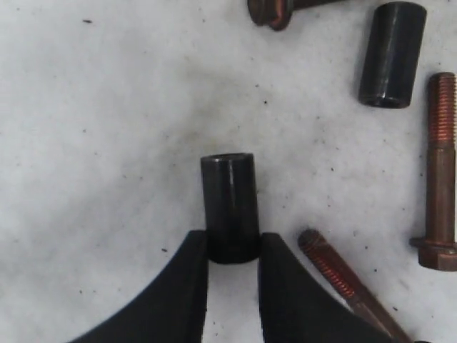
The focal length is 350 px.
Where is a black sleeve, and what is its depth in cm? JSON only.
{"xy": [230, 200], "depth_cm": 10.9}
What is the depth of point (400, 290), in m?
0.142
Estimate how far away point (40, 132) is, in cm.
11.7
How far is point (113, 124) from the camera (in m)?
0.120
